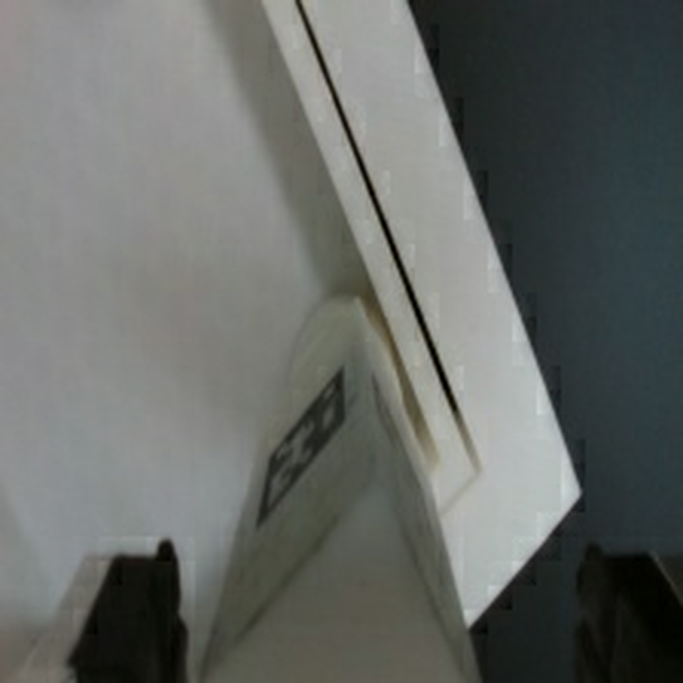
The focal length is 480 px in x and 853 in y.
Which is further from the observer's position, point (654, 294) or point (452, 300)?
point (654, 294)

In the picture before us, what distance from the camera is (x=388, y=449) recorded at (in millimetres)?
77

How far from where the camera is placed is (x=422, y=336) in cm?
12.7

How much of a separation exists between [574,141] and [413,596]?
0.115m

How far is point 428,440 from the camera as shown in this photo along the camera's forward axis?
0.431 feet

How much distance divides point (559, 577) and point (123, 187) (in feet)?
0.521

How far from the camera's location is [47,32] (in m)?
0.140

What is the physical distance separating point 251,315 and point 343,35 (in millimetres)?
58

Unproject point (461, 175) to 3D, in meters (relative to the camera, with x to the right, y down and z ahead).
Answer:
(0.029, -0.023, 0.120)

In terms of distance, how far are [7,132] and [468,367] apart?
0.139 meters

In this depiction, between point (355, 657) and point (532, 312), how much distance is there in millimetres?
109

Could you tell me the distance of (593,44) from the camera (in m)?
0.143

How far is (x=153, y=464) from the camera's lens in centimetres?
15.6

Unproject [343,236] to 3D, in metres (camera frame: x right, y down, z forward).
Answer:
(-0.001, -0.017, 0.147)

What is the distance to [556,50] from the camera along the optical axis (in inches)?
5.64

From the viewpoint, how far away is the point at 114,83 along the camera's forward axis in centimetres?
14.2

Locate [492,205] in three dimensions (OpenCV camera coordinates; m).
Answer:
(0.045, -0.023, 0.149)

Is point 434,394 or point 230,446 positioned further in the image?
point 230,446

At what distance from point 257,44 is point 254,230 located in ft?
0.100

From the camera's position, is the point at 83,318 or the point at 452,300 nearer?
the point at 452,300

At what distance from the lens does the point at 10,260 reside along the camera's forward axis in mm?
148
